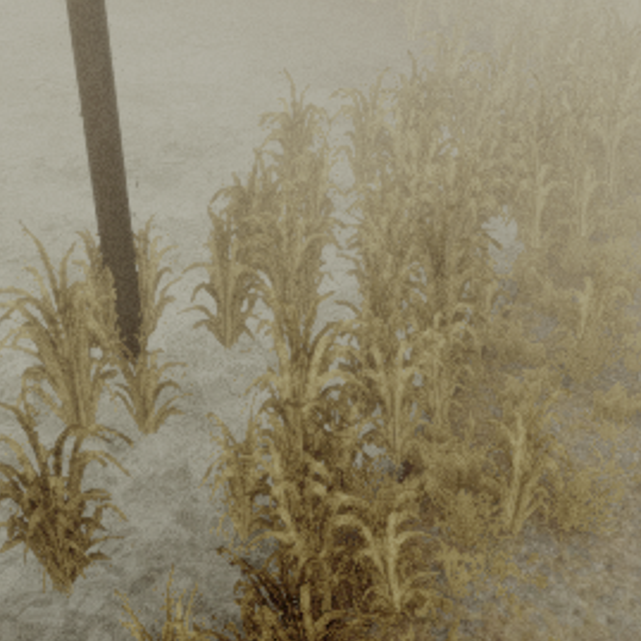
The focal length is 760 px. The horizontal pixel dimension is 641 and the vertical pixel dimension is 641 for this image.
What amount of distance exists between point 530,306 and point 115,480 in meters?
5.03

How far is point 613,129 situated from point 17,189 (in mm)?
8099

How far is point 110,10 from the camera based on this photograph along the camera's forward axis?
643 inches

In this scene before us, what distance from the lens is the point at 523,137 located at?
32.0 feet

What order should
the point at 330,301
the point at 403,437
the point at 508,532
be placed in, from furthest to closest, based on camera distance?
the point at 330,301
the point at 403,437
the point at 508,532

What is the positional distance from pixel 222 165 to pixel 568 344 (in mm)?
6026

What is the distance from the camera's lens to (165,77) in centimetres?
1388

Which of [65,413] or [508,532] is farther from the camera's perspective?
[65,413]

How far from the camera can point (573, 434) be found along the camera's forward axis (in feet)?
22.9

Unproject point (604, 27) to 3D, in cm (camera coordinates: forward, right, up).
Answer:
(1379, 520, 529)

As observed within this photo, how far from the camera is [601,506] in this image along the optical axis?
591 centimetres

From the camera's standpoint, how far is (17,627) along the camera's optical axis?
216 inches

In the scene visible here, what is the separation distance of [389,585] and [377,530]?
52cm

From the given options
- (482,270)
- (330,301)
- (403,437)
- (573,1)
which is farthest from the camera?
(573,1)

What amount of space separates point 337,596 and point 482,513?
1.25 m

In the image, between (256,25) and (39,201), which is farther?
(256,25)

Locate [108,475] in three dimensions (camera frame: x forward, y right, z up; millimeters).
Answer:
(6672, -1783, -1346)

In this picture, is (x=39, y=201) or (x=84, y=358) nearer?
(x=84, y=358)

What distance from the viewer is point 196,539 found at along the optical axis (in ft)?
20.2

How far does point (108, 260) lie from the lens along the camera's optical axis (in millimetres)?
7114

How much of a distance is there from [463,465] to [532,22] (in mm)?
11809

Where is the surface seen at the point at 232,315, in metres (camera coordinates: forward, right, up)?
(7.82, -0.85, 0.02)

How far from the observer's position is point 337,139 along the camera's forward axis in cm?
1250
